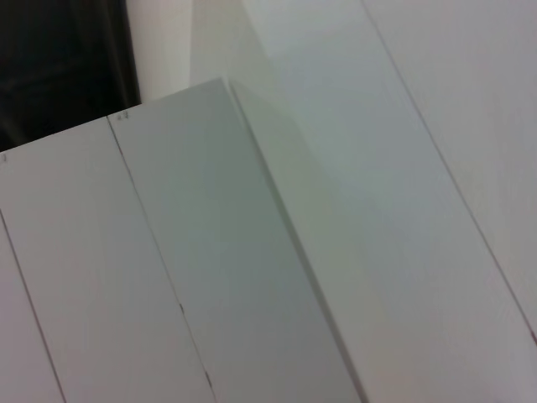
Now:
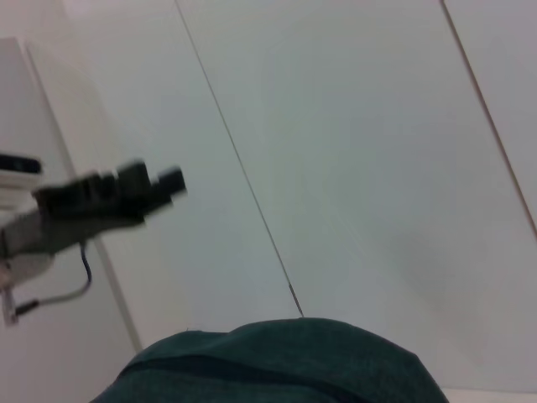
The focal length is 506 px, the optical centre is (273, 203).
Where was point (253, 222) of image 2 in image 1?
[482, 264]
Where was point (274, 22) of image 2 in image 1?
[499, 37]
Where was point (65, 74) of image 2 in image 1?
[268, 112]
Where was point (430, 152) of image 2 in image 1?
out of view
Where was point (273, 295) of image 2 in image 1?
[514, 348]
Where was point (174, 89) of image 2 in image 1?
[378, 120]
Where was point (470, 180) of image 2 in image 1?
out of view
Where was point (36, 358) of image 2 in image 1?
[260, 378]
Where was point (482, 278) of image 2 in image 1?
out of view
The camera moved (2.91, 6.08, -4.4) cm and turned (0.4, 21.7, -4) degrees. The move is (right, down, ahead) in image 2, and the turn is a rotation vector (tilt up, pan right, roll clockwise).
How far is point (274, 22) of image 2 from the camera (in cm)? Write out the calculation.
Same point in image 1: (499, 37)
Lens distortion: small
Without the rotation = (499, 37) rotated by (-0.4, -21.7, 4) degrees = (303, 64)
Disparity in y = 64 − 22 = 42 px
Pixels from centre = 64 − 203 = -139 px
Depth = (focal length × move down − pixels from centre × move ahead) ÷ disparity = (506 × 6.08 − (-139) × (-4.4)) ÷ 42 = (3076.48 − 611.6) ÷ 42 = 2464.88 ÷ 42 = 58.7 cm
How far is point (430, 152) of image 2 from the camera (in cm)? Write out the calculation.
Same point in image 1: out of view, so can't triangulate
Depth by eye ≈ 49.5 cm
